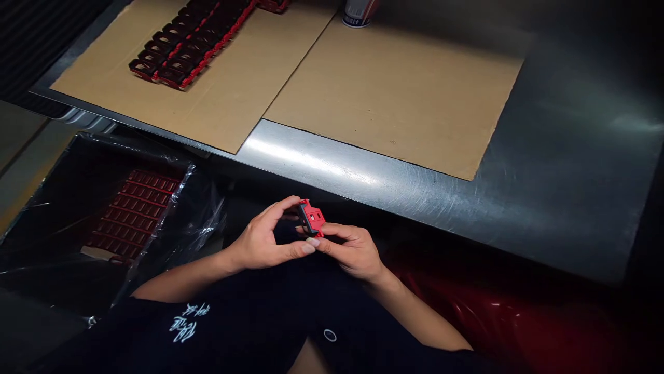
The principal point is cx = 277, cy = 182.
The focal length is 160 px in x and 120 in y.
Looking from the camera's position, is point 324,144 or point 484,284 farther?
point 484,284

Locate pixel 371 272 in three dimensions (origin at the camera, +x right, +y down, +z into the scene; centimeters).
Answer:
(11.9, 15.0, 20.7)

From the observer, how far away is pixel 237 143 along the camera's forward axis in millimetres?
313

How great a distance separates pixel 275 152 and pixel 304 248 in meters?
0.22

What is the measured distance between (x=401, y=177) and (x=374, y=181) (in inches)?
2.00

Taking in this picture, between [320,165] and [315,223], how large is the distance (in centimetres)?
15.3

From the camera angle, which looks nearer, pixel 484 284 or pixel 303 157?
pixel 303 157

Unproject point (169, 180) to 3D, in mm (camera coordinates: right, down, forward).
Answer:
(-410, -17, 622)

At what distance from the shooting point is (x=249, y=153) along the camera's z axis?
1.031 ft

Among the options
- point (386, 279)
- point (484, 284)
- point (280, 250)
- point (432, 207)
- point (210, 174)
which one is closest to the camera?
point (280, 250)

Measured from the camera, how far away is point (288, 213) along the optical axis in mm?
287

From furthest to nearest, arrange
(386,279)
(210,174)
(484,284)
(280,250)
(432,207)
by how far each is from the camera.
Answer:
1. (484,284)
2. (210,174)
3. (432,207)
4. (386,279)
5. (280,250)

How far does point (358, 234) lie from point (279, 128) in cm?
27.3

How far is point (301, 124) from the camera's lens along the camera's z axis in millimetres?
317

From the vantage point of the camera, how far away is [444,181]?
0.982 feet

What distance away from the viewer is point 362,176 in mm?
299

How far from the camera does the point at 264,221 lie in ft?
0.71

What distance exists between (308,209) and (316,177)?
0.11m

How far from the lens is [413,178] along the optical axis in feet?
0.98

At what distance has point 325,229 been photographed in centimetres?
21.6

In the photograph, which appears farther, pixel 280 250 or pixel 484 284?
pixel 484 284

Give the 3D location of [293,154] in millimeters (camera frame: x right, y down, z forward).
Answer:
(29, -73, 311)

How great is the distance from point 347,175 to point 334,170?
0.03 m
